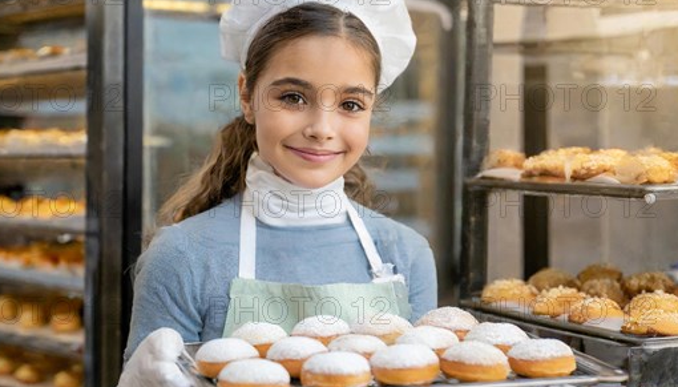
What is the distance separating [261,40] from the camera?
7.19 ft

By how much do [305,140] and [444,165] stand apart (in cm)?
234

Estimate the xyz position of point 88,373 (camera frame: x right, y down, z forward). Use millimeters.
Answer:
(-777, 556, 3291)

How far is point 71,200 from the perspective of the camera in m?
3.74

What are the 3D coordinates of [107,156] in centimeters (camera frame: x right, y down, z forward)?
(-70, -11, 322)

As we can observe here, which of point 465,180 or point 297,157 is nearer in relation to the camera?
point 297,157

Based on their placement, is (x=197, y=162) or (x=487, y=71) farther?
(x=197, y=162)

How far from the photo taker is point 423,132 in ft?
14.5

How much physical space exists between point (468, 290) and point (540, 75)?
44.1 inches

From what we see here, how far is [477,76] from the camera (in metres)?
2.93

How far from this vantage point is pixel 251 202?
2264 millimetres

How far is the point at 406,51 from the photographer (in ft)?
7.80

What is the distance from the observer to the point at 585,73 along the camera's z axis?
3.50 m

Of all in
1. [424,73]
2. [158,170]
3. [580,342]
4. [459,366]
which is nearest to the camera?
[459,366]

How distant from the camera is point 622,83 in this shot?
10.7 feet

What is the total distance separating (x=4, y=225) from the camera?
3849 millimetres

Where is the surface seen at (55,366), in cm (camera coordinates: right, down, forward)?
(-107, 65, 400)

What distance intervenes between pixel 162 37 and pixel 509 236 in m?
1.47

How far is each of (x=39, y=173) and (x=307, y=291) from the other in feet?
6.86

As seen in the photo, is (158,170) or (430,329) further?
(158,170)

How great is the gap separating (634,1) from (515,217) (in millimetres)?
1089

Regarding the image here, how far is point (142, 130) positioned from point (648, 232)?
5.08 ft

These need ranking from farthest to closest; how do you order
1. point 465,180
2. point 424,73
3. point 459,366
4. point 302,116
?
point 424,73
point 465,180
point 302,116
point 459,366
